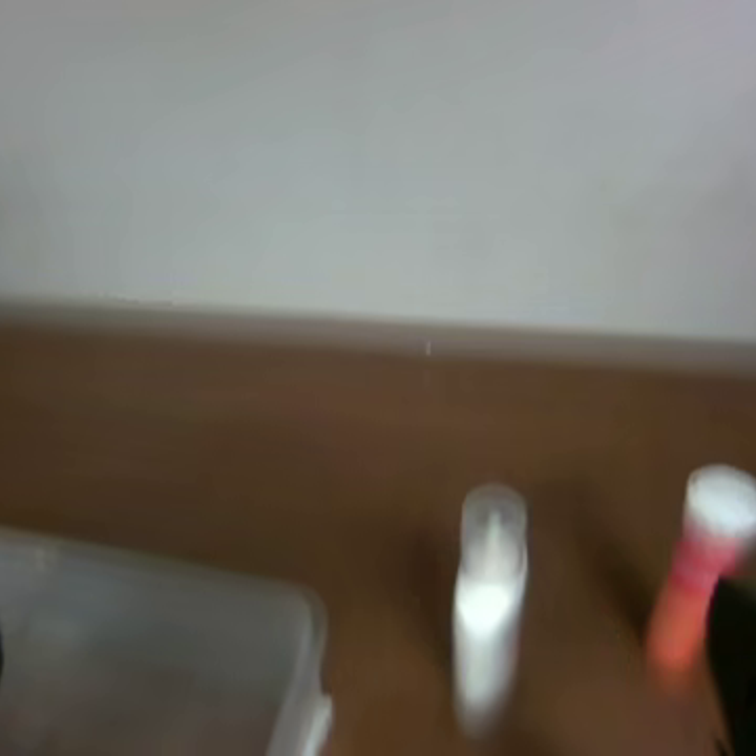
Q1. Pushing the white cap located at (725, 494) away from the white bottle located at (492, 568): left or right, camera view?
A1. Right

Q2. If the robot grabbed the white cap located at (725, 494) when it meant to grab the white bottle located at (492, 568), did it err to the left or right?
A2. Right

